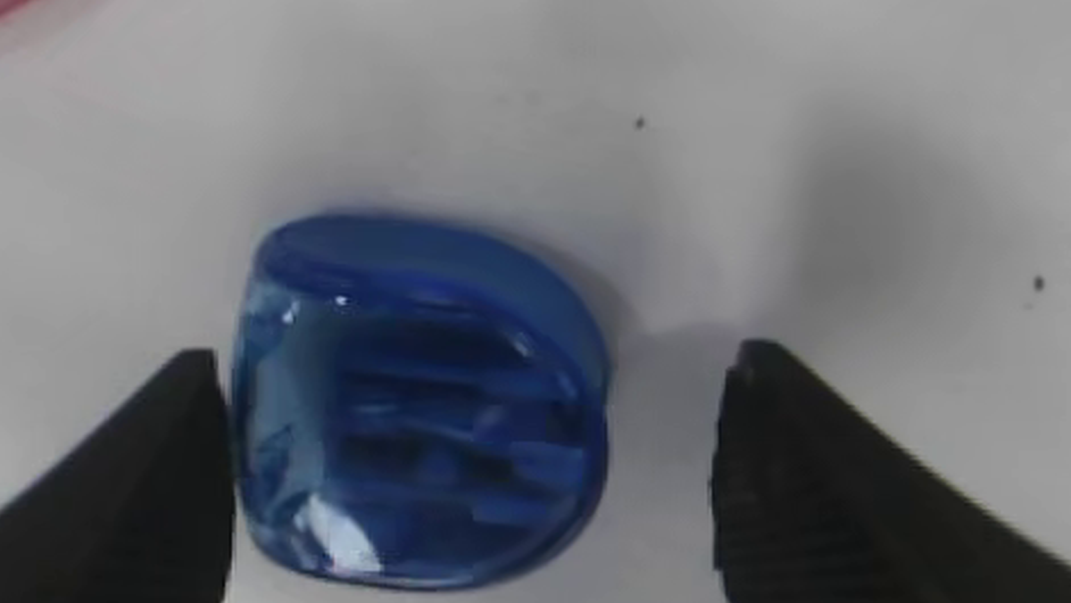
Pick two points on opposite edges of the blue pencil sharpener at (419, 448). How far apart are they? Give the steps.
Physical size ≈ 3.9 cm
Endpoints: (415, 588), (426, 219)
Size in pixels = sqrt((426 - 415)^2 + (588 - 219)^2) = 369 px
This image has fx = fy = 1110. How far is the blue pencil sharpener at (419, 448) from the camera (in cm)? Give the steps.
Depth = focal length * physical size / size in pixels = 1110 * 3.9 / 369 = 11.7 cm
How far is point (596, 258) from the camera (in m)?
0.123
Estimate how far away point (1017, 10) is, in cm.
11.2
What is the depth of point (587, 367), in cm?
11.5
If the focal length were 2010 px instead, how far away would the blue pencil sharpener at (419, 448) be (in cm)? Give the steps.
Depth = focal length * physical size / size in pixels = 2010 * 3.9 / 369 = 21.2 cm
